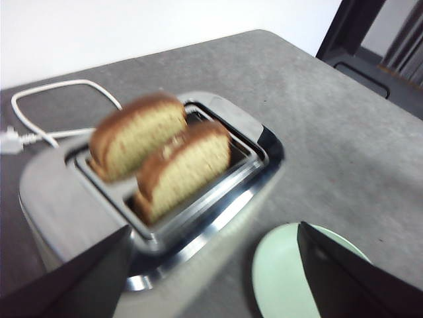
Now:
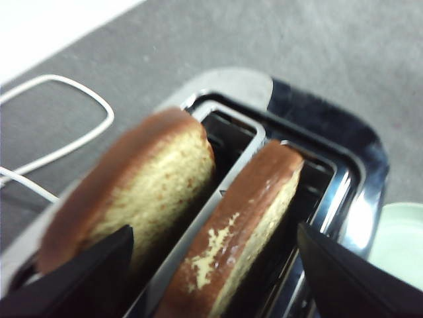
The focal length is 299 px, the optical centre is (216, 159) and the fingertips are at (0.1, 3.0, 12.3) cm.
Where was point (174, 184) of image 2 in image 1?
[161, 133]
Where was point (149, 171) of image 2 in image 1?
[153, 116]
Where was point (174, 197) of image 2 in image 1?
[159, 141]
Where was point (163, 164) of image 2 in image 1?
[159, 117]
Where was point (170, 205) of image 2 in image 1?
[156, 145]
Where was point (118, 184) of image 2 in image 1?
[138, 110]
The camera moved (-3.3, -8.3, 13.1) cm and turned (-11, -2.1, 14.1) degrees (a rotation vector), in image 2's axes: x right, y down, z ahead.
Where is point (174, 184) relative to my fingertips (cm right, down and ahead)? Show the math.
In image 1: (161, 133)
Lens distortion: small
Without the rotation = (161, 133) rotated by (11, 2.1, -14.1) degrees = (159, 88)
Shift in y = 88 − 184 = -96 px
Pixels from centre = 88 − 159 = -71 px
Depth = (focal length × move down − pixels from centre × move ahead) / shift = (299 × (-8.3) − (-71) × 13.1) / (-96) = (-2481.7 − (-930.1)) / (-96) = -1551.6 / (-96) = 16.2 cm
Right of the camera = (x − centre x) × depth / focal length = (174 − 216) × 16.2 / 299 = -2.3 cm
Down from the camera = (y − centre y) × depth / focal length = (184 − 159) × 16.2 / 299 = 1.4 cm
From the fingertips = (right, down, depth) − fingertips = (-2.3, 1.4, 16.2) − (0.1, 3.0, 12.3) = (-2.4, -1.6, 3.9) cm
Between the fingers? no
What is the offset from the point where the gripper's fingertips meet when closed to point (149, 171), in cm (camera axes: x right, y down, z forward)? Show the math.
In image 1: (153, 116)
Lens distortion: small
Without the rotation = (153, 116) rotated by (11, 2.1, -14.1) degrees = (146, 72)
Shift in y = 72 − 171 = -99 px
Pixels from centre = 72 − 159 = -87 px
Depth = (focal length × move down − pixels from centre × move ahead) / shift = (299 × (-8.3) − (-87) × 13.1) / (-99) = (-2481.7 − (-1139.7)) / (-99) = -1342 / (-99) = 13.6 cm
Right of the camera = (x − centre x) × depth / focal length = (149 − 216) × 13.6 / 299 = -3.0 cm
Down from the camera = (y − centre y) × depth / focal length = (171 − 159) × 13.6 / 299 = 0.5 cm
From the fingertips = (right, down, depth) − fingertips = (-3.0, 0.5, 13.6) − (0.1, 3.0, 12.3) = (-3.1, -2.5, 1.3) cm
Between the fingers? no
